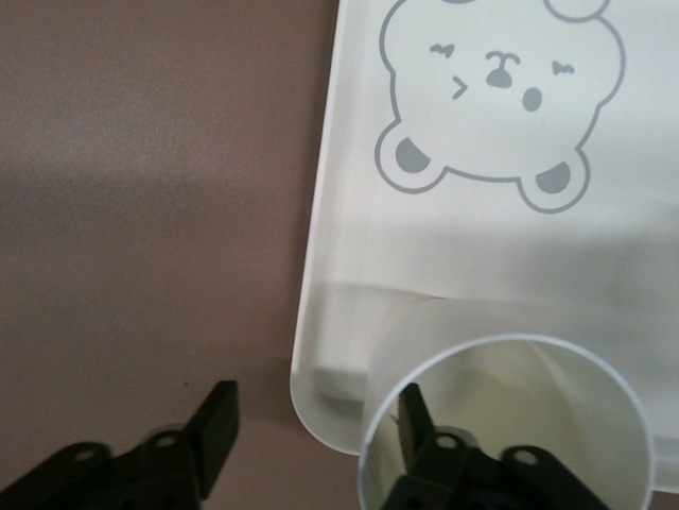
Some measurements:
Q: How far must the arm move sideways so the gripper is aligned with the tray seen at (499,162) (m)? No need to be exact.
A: 0.08 meters to the right.
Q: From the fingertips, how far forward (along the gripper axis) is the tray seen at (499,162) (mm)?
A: 21 millimeters.
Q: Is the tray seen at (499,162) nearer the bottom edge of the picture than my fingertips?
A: No.
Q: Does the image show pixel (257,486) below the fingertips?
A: Yes.
